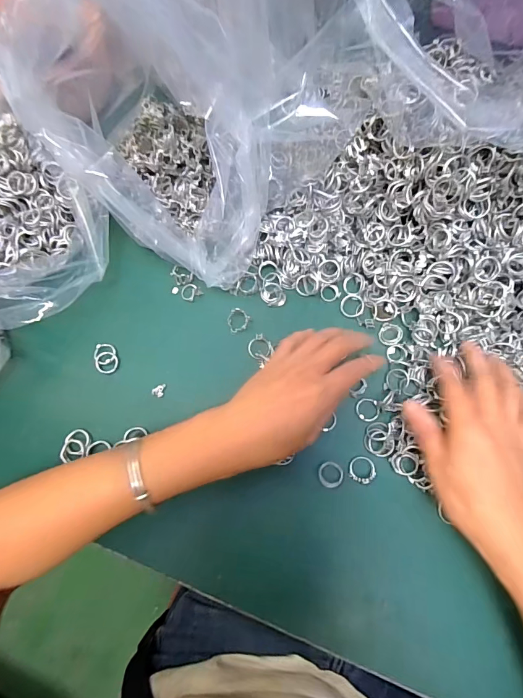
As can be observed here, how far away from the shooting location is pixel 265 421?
273 mm

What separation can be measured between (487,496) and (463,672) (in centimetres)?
14.5

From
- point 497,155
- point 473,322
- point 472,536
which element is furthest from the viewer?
point 473,322

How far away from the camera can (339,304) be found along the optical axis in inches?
14.81

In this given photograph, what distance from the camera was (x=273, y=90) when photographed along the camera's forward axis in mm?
424

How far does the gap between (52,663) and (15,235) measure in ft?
3.275

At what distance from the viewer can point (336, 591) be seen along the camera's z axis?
12.25 inches

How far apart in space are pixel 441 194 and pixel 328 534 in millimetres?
297

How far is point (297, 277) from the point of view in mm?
379

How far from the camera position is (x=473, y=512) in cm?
25.5

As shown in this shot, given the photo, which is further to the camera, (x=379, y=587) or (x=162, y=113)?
(x=162, y=113)

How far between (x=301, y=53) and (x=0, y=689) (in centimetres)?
129.3

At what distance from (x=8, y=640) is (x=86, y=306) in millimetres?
895

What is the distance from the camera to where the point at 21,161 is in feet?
1.248

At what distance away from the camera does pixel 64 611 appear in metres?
0.910

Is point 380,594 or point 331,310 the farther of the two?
point 331,310

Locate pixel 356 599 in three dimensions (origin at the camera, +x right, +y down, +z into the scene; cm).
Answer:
(7.6, 20.0, 30.8)

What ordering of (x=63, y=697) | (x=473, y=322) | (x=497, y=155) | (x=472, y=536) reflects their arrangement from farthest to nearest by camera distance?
(x=63, y=697), (x=473, y=322), (x=497, y=155), (x=472, y=536)

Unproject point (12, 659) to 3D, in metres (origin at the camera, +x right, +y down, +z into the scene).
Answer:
(-0.546, 0.680, 0.844)

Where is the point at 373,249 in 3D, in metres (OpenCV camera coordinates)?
(0.106, -0.094, 0.365)

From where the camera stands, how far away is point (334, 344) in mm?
301

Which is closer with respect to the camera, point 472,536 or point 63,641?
point 472,536

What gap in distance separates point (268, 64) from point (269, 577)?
0.496 metres
